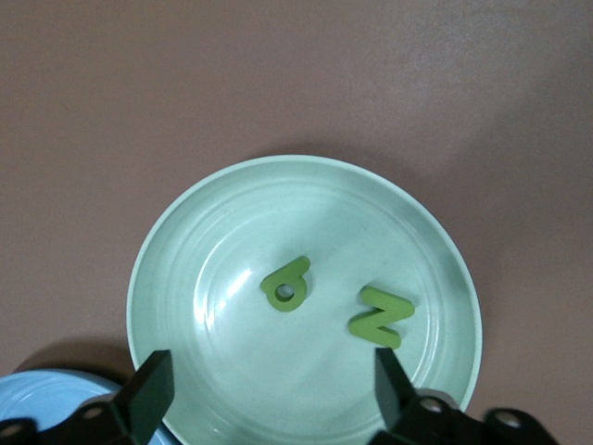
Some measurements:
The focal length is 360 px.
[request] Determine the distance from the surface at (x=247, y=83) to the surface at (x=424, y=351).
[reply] 18.7cm
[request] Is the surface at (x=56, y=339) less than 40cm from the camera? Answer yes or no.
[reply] Yes
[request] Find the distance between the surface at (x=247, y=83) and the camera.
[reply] 21.0cm
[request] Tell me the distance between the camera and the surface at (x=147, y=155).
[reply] 22.4cm
